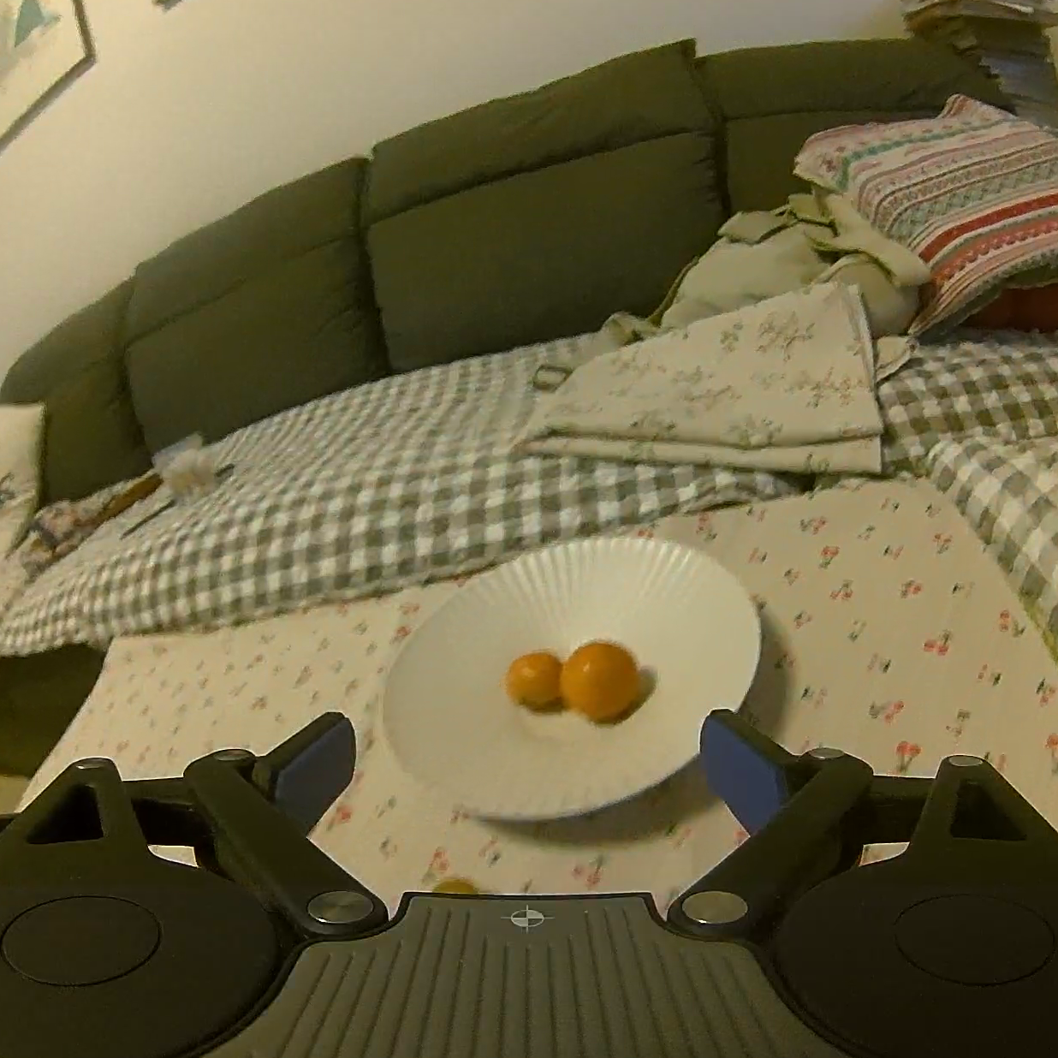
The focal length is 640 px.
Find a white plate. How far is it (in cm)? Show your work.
Position in the image: (507, 761)
Endpoints: (397, 759), (748, 597)
Size in pixels = sqrt((748 - 397)**2 + (759 - 597)**2) = 387 px
Real size ~ 20.8 cm
Distance = focal length * real size / size in pixels = 640 * 20.8 / 387 = 34.4 cm
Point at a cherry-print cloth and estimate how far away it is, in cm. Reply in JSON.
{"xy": [901, 653], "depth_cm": 29.8}
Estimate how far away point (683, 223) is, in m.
0.800
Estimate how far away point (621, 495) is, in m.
0.487
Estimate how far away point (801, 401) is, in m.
0.481
